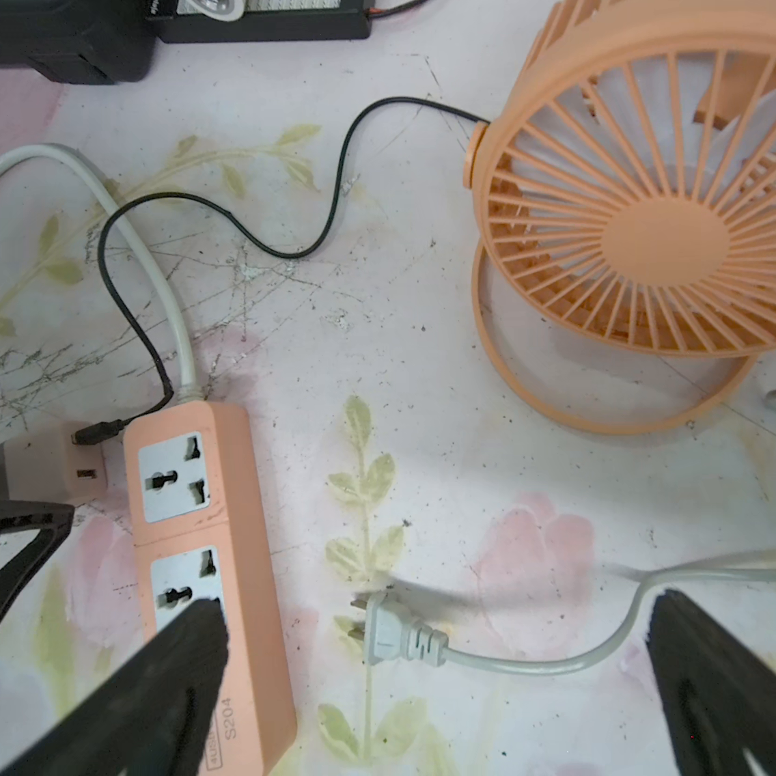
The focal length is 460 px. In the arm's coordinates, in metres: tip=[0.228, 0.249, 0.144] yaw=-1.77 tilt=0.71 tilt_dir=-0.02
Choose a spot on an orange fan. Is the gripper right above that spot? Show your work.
Orange fan: at (714, 162)
Going straight down, the gripper lands at: (474, 536)
Offset right in the picture ≈ 0.072 m
Offset up in the picture ≈ 0.103 m
Picture right, in the arm's axes = (cos(yaw), sin(yaw)) = (cos(-1.77), sin(-1.77)) = (-0.198, -0.980)
Picture up, in the arm's axes = (-sin(yaw), cos(yaw)) = (0.980, -0.198)
Move = offset right × picture right + offset up × picture up = 0.072 × (-0.198, -0.980) + 0.103 × (0.980, -0.198) = (0.087, -0.091) m
New position = tip + move = (0.228, 0.249) + (0.087, -0.091) = (0.315, 0.158) m
Length of the move = √(0.087² + (-0.091)²) = 0.126 m
Lined up (within 0.02 m)? 0.126 ≥ 0.02, so no
